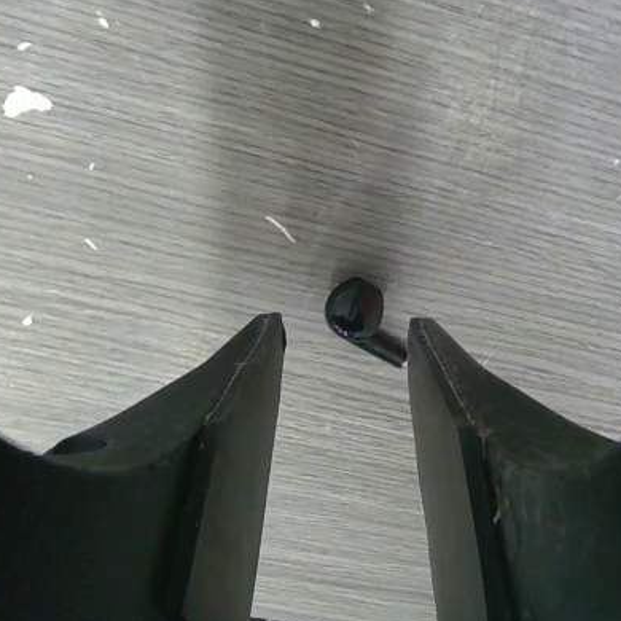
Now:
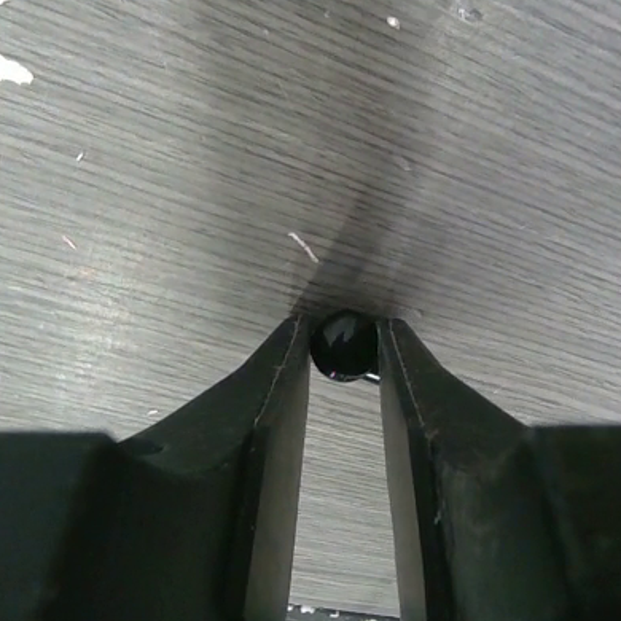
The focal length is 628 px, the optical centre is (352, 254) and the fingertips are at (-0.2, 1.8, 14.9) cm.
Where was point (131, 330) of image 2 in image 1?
[149, 324]
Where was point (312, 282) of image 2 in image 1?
[294, 262]
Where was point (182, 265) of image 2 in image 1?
[183, 256]
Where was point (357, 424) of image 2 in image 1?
[362, 408]
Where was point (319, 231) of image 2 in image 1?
[290, 213]
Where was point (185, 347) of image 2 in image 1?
[196, 338]
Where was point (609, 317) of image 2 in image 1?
[571, 274]
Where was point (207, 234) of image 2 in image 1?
[200, 225]
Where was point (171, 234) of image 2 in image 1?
[170, 228]
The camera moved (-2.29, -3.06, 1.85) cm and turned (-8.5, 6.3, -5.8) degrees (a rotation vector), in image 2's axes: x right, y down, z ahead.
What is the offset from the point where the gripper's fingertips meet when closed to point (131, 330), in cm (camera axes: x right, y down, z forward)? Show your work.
In image 1: (149, 324)
Lens distortion: small
Without the rotation = (149, 324) rotated by (8.5, -6.3, 5.8) degrees = (69, 206)
Disparity in y = 206 - 330 = -124 px
Pixels from centre = 206 - 254 = -48 px
Depth = (focal length * move down - pixels from centre * move ahead) / disparity = (628 * (-3.06) - (-48) * 1.85) / (-124) = (-1921.68 - (-88.8)) / (-124) = -1832.88 / (-124) = 14.8 cm
Right of the camera = (x - centre x) * depth / focal length = (131 - 352) * 14.8 / 628 = -5.2 cm
Down from the camera = (y - centre y) * depth / focal length = (330 - 254) * 14.8 / 628 = 1.8 cm
Offset = (right, down, depth) - fingertips = (-5.2, 1.8, 14.8) - (-0.2, 1.8, 14.9) = (-5.0, 0.0, -0.1) cm
Between the fingers? no
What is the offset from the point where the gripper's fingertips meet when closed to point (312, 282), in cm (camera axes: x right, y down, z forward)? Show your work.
In image 1: (294, 262)
Lens distortion: small
Without the rotation = (294, 262) rotated by (8.5, -6.3, 5.8) degrees = (227, 158)
Disparity in y = 158 - 282 = -124 px
Pixels from centre = 158 - 254 = -96 px
Depth = (focal length * move down - pixels from centre * move ahead) / disparity = (628 * (-3.06) - (-96) * 1.85) / (-124) = (-1921.68 - (-177.6)) / (-124) = -1744.08 / (-124) = 14.1 cm
Right of the camera = (x - centre x) * depth / focal length = (312 - 352) * 14.1 / 628 = -0.9 cm
Down from the camera = (y - centre y) * depth / focal length = (282 - 254) * 14.1 / 628 = 0.6 cm
Offset = (right, down, depth) - fingertips = (-0.9, 0.6, 14.1) - (-0.2, 1.8, 14.9) = (-0.7, -1.2, -0.8) cm
Between the fingers? maybe
